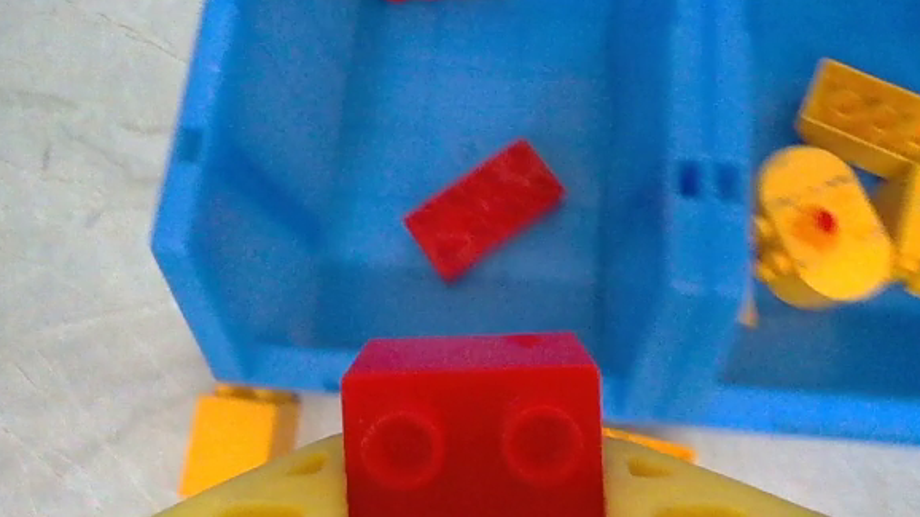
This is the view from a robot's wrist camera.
Prompt: Cutting a taut straight cable from the camera to each object, which object, the yellow brick at 244,427 or the red lego at 473,435, gets the shorter cable?
a: the yellow brick
b: the red lego
Response: b

Prompt: Approaching the yellow brick at 244,427 to sweep it apart from the yellow-orange lego at 876,124: come at it from the right or left, in camera terms?
a: left
b: right
Response: b

Prompt: If a wiper moved leftward across the whole photo, which would it pass later, the yellow-orange lego at 876,124 or the red lego at 473,435?
a: the red lego
b: the yellow-orange lego
Response: a

Prompt: A cursor meant for the yellow brick at 244,427 was placed on the red lego at 473,435 by mistake. Which direction, as seen in this photo, corrects it: right or left?
a: right
b: left
Response: b

Prompt: A robot ignoring depth compares the image sizes of the red lego at 473,435 and the yellow brick at 244,427. Would it underestimate or overestimate the true size of the red lego at 473,435 relative to the yellow brick at 244,427?
a: underestimate
b: overestimate
Response: b

